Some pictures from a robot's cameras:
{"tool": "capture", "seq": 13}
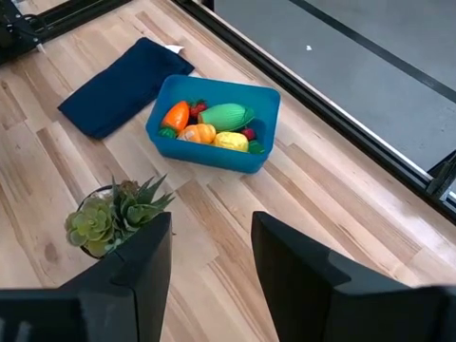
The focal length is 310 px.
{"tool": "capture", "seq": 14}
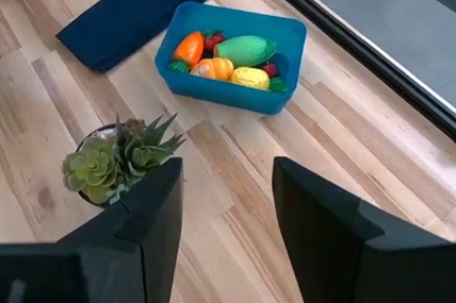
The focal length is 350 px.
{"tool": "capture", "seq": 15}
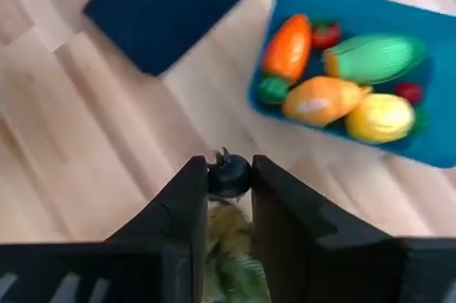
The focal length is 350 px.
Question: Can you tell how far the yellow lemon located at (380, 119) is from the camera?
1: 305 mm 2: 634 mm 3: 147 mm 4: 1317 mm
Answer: 1: 305 mm

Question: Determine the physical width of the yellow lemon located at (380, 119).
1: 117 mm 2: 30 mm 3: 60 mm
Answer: 3: 60 mm

